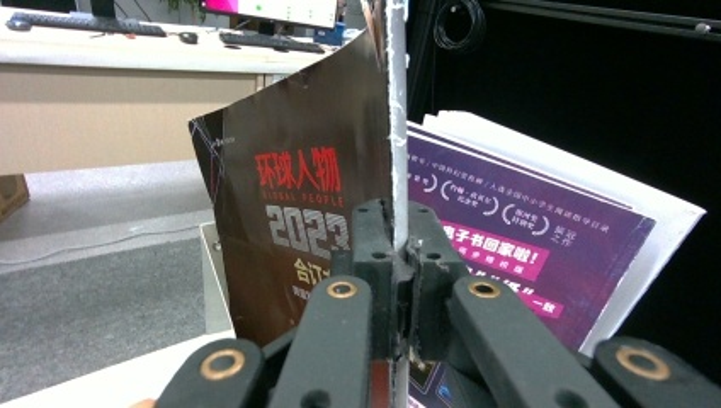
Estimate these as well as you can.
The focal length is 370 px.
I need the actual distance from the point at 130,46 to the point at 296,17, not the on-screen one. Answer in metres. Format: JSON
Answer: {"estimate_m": 0.81}
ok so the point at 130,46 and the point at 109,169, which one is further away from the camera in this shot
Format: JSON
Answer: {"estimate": "point at 109,169"}
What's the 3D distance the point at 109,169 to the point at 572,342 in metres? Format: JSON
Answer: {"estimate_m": 2.23}
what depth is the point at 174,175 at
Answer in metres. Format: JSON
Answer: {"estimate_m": 1.97}
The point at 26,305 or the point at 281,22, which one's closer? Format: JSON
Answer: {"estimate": "point at 26,305"}
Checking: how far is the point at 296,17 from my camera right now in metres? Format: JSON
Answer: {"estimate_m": 1.73}
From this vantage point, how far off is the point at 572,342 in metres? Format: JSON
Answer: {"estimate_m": 0.23}
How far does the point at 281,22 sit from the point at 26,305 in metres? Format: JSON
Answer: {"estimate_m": 1.48}
